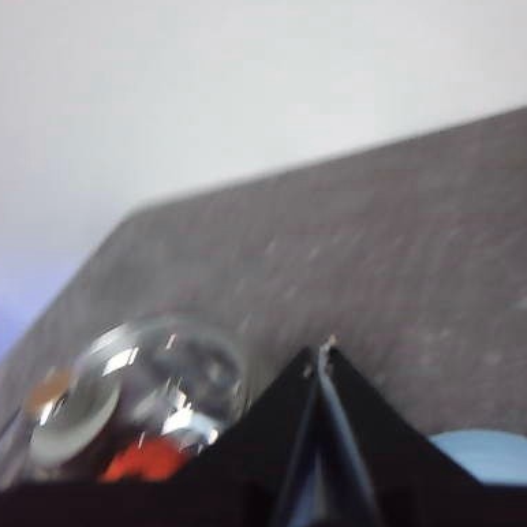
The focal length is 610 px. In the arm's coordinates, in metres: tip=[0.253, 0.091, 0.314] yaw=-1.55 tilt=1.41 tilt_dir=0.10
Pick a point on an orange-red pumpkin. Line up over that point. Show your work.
Orange-red pumpkin: pixel (141, 466)
Spot straight below the gripper: below the image
Offset right in the image ≈ -0.225 m
Offset up in the image ≈ 0.190 m
Image right, in the arm's axes = (cos(yaw), sin(yaw)) = (cos(-1.55), sin(-1.55)) = (0.021, -1.000)
Image up, in the arm's axes = (-sin(yaw), cos(yaw)) = (1.000, 0.021)
Move = offset right × image right + offset up × image up = -0.225 × (0.021, -1.000) + 0.190 × (1.000, 0.021) = (0.185, 0.229) m
New position = tip + move = (0.253, 0.091) + (0.185, 0.229) = (0.438, 0.320) m
Length of the move = √(0.185² + 0.229²) = 0.294 m
Lined up to begin with (within 0.02 m)? 0.294 ≥ 0.02, so no
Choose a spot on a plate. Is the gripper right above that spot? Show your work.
Plate: pixel (512, 460)
Spot straight below the gripper: below the image
Offset right in the image ≈ 0.019 m
Offset up in the image ≈ 0.175 m
Image right, in the arm's axes = (cos(yaw), sin(yaw)) = (cos(-1.55), sin(-1.55)) = (0.021, -1.000)
Image up, in the arm's axes = (-sin(yaw), cos(yaw)) = (1.000, 0.021)
Move = offset right × image right + offset up × image up = 0.019 × (0.021, -1.000) + 0.175 × (1.000, 0.021) = (0.175, -0.015) m
New position = tip + move = (0.253, 0.091) + (0.175, -0.015) = (0.428, 0.076) m
Length of the move = √(0.175² + (-0.015)²) = 0.176 m
Lined up (within 0.02 m)? 0.176 ≥ 0.02, so no
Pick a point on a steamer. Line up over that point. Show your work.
Steamer: pixel (133, 402)
Spot straight below the gripper: below the image
Offset right in the image ≈ -0.263 m
Offset up in the image ≈ 0.274 m
Image right, in the arm's axes = (cos(yaw), sin(yaw)) = (cos(-1.55), sin(-1.55)) = (0.021, -1.000)
Image up, in the arm's axes = (-sin(yaw), cos(yaw)) = (1.000, 0.021)
Move = offset right × image right + offset up × image up = -0.263 × (0.021, -1.000) + 0.274 × (1.000, 0.021) = (0.268, 0.269) m
New position = tip + move = (0.253, 0.091) + (0.268, 0.269) = (0.521, 0.360) m
Length of the move = √(0.268² + 0.269²) = 0.380 m
Lined up to begin with (within 0.02 m)? 0.380 ≥ 0.02, so no
